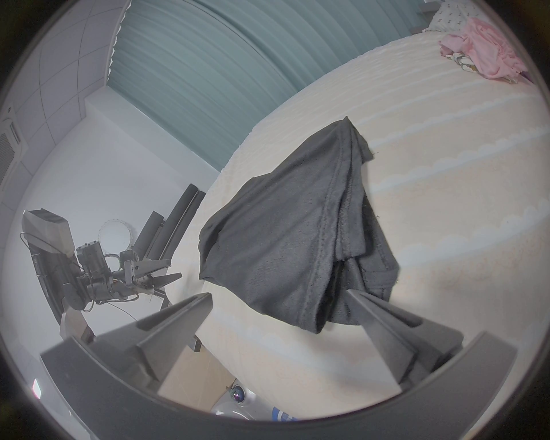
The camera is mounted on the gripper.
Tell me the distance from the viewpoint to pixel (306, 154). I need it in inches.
7.0 in
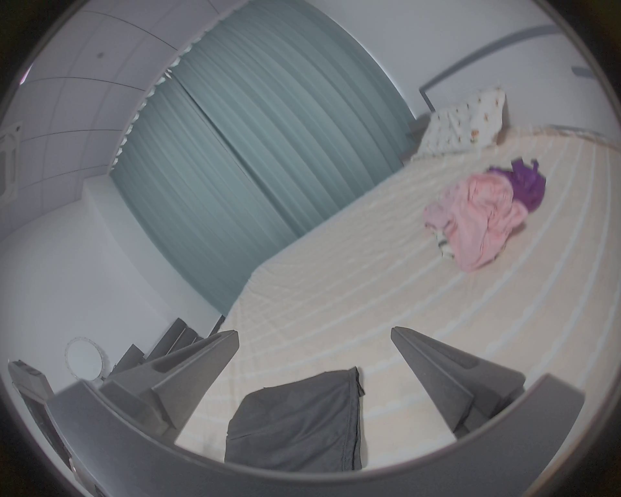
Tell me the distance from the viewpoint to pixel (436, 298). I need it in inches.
11.0 in
